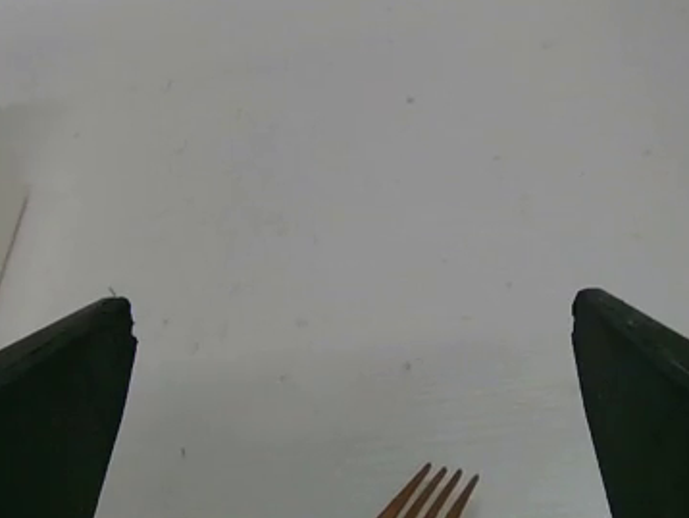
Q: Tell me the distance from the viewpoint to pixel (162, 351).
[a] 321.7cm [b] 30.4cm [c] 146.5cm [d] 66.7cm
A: b
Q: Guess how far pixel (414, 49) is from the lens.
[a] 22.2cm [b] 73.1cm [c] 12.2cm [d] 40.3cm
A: d
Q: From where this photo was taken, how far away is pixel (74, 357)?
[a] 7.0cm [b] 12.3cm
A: b
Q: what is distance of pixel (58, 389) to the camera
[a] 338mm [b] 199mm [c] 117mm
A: c
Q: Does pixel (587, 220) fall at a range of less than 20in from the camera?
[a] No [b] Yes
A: b
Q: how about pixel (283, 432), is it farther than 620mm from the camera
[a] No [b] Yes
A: a
